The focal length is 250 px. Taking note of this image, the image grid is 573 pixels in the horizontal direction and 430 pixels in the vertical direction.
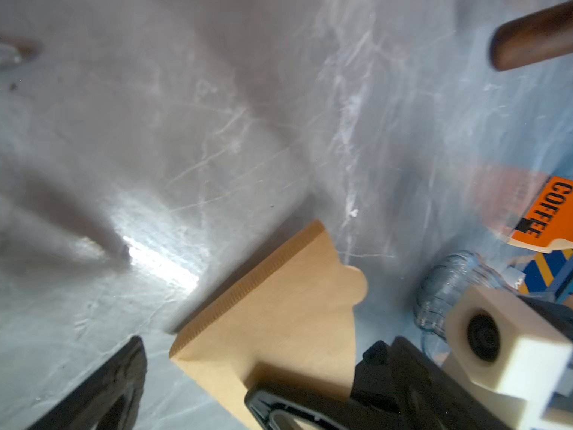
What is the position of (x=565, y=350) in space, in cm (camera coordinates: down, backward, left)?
(4.3, -9.6, -9.5)

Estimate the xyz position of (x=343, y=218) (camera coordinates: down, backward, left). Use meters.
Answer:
(0.002, -0.180, -0.039)

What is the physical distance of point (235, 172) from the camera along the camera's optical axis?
0.118 metres

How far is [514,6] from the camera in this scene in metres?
0.191

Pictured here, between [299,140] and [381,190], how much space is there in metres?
0.089

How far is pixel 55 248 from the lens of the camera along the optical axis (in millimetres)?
89

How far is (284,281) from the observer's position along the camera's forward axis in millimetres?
126

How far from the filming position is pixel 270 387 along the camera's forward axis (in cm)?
12.4

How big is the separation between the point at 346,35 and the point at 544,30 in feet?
0.308

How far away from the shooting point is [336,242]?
187mm

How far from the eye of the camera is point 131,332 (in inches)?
4.79

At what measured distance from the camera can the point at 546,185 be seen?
1.454 ft

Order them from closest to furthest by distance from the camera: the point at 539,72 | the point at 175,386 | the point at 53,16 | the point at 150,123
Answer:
the point at 53,16
the point at 150,123
the point at 175,386
the point at 539,72

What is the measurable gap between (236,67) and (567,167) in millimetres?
653

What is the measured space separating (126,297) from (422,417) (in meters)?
0.123

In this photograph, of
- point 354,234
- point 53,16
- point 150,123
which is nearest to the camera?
point 53,16

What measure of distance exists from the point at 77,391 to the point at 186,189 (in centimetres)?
7.1

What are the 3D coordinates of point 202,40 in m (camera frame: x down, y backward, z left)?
(-0.060, -0.089, 0.031)

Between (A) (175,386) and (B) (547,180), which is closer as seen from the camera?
(A) (175,386)

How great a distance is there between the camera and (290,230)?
0.510ft

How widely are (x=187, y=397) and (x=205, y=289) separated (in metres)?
0.082

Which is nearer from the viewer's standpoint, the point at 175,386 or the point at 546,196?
the point at 175,386

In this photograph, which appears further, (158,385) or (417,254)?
(417,254)
